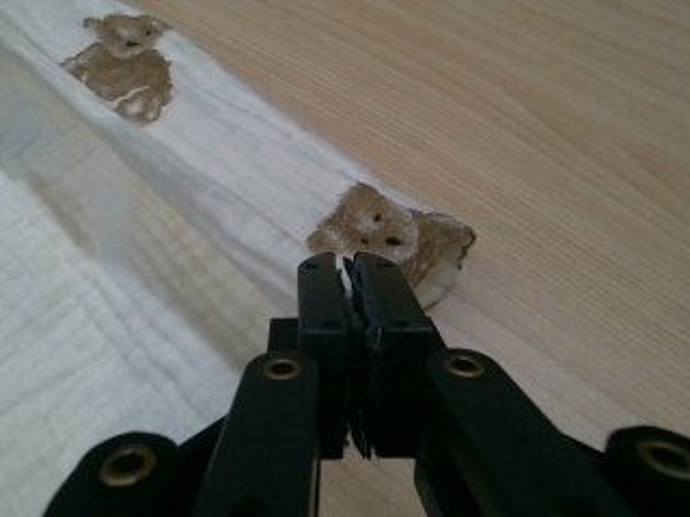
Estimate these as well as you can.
From the viewpoint of this photo, the spot at pixel (475,26) is 251 mm away.
The z-distance from the camera to the spot at pixel (22,470) is 133 mm.
The z-distance from the camera to the spot at pixel (115,123) is 175 mm.
Going straight from the spot at pixel (428,160) to the spot at pixel (115,123) covers 128 mm.
The estimated distance from the spot at pixel (641,375) to the spot at pixel (475,26) is 186 mm.
Measured from the camera, the farther of the spot at pixel (382,408) and the spot at pixel (557,302) is the spot at pixel (557,302).
The actual distance between the spot at pixel (382,408) and the spot at pixel (22,470) is close to 125 mm.
The estimated depth of the spot at pixel (428,160) from the camera is 203 mm.
